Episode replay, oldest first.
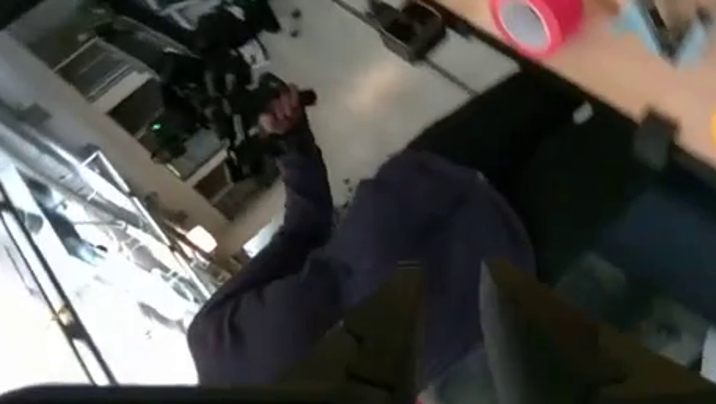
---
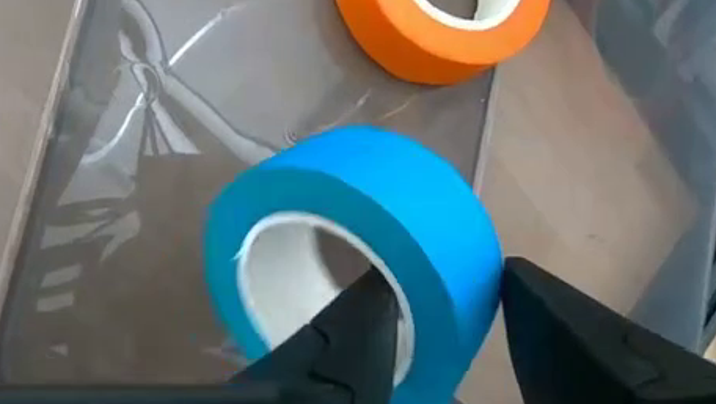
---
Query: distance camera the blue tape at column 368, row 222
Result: ~90 mm
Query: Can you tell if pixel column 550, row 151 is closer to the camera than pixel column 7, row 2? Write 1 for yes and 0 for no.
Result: 0
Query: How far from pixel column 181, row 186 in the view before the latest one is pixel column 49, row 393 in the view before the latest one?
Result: ~4442 mm
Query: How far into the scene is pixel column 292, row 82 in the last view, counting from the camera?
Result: ~152 mm
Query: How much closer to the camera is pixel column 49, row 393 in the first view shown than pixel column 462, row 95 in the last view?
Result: 133 mm
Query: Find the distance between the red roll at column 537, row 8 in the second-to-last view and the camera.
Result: ~308 mm
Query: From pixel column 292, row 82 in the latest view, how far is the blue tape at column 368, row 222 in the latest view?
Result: ~76 mm
